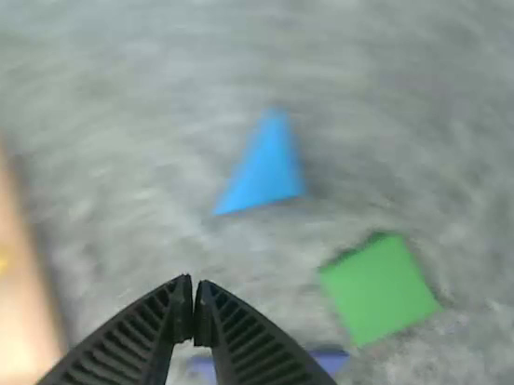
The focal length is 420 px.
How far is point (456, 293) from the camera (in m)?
0.176
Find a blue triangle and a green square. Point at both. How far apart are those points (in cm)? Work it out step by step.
Blue triangle: pixel (266, 177), depth ≈ 16.6 cm
Green square: pixel (376, 285), depth ≈ 17.0 cm
Difference across the image ≈ 6.3 cm
Depth difference = 17.0 - 16.6 = 0.4 cm
Distance = sqrt(difference across the image^2 + depth difference^2) = sqrt(6.3^2 + 0.4^2) = 6.3 cm
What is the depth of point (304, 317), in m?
0.182
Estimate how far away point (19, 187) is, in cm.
18.2
